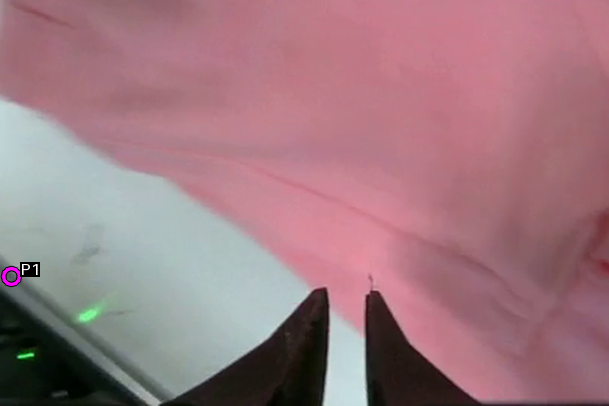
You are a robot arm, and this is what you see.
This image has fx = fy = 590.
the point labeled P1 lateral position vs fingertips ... Left 21.6 centimetres
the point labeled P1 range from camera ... 36.1 centimetres
